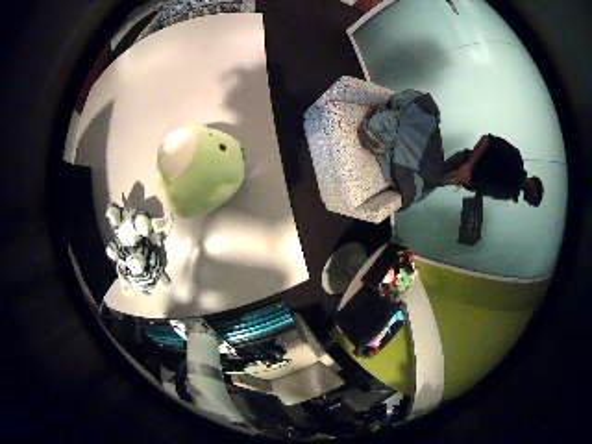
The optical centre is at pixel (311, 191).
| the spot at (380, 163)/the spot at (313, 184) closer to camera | The spot at (380, 163) |
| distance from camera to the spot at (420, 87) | 1.061 meters |
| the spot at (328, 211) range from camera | 1.259 meters |
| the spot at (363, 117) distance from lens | 0.832 meters |
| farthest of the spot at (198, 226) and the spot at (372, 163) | The spot at (372, 163) |
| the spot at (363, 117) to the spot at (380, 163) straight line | 0.337 meters |
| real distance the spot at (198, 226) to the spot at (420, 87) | 2.063 meters |
